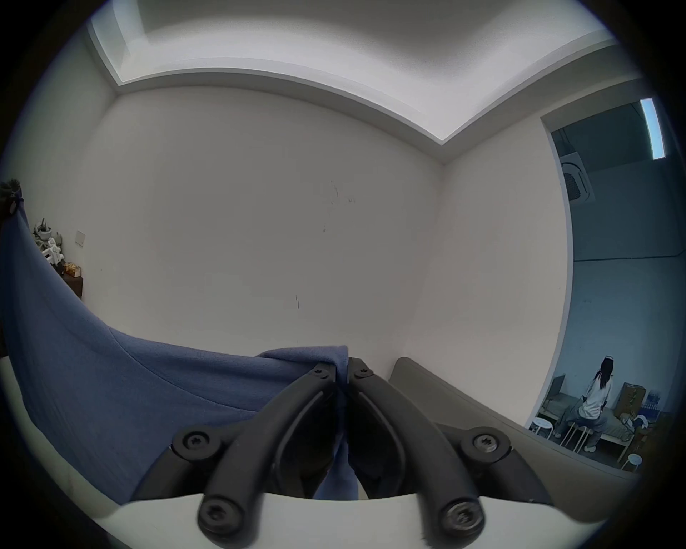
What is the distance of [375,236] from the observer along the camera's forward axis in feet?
3.662

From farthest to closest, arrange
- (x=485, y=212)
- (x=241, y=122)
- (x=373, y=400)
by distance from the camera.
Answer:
1. (x=241, y=122)
2. (x=485, y=212)
3. (x=373, y=400)

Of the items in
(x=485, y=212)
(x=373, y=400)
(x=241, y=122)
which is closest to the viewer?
(x=373, y=400)

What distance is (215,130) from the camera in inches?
34.40

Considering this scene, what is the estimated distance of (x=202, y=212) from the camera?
878 millimetres

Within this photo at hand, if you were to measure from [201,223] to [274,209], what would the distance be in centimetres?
41.2

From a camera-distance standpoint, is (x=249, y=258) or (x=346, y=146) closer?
(x=249, y=258)

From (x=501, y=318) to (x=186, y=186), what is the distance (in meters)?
1.653

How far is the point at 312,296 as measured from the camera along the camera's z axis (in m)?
1.028

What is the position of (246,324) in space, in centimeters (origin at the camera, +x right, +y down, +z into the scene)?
(-49.3, 25.0, 94.0)

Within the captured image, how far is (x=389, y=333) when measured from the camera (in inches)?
44.44

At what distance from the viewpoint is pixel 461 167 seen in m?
1.074

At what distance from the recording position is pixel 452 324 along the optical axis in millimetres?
864

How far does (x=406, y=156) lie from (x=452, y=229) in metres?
0.591

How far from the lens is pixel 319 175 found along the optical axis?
104.1cm

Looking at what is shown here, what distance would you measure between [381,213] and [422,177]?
45.3 cm

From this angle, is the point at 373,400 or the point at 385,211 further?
the point at 385,211

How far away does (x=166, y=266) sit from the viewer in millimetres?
822

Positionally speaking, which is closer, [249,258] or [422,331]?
[249,258]

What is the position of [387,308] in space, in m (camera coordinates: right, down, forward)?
(0.251, 0.192, 1.127)

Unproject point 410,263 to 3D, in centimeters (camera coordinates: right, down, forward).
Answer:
(40.4, -7.0, 116.7)

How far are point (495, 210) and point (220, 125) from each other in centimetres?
162.2
